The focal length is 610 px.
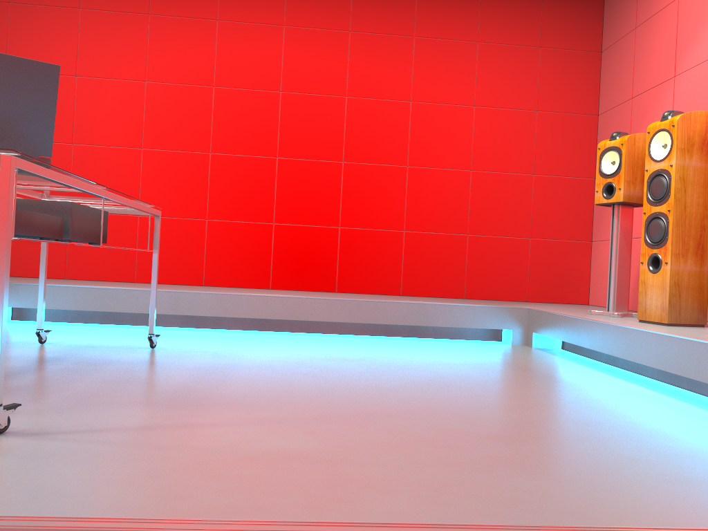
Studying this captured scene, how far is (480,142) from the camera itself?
477cm

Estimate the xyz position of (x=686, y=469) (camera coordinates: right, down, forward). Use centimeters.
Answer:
(81, 50, 149)

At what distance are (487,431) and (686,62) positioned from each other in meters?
3.09

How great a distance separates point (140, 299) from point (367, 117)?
2.16 metres

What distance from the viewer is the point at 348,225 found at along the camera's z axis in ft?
15.4

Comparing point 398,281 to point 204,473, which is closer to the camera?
point 204,473

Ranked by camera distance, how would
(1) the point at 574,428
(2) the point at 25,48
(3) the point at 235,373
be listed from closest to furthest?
(1) the point at 574,428 → (3) the point at 235,373 → (2) the point at 25,48

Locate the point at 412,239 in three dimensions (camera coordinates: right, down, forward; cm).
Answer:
(45, -20, 472)

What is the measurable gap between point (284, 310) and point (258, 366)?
1.20 m

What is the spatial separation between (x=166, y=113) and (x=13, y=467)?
12.2ft

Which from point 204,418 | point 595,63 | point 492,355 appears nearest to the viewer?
point 204,418

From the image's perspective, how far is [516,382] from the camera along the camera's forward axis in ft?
8.49

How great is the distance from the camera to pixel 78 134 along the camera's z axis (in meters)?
4.52

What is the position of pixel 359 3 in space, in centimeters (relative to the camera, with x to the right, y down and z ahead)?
(4, -200, 469)

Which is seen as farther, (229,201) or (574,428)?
(229,201)

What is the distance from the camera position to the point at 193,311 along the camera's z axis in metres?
3.81

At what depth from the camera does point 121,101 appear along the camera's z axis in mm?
4547

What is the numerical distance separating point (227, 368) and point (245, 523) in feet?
7.12

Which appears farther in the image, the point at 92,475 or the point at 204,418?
the point at 204,418

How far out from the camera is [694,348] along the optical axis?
229 cm

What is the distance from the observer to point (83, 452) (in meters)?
1.39

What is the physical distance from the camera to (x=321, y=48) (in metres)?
4.67

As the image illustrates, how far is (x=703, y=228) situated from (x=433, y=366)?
1.46 meters
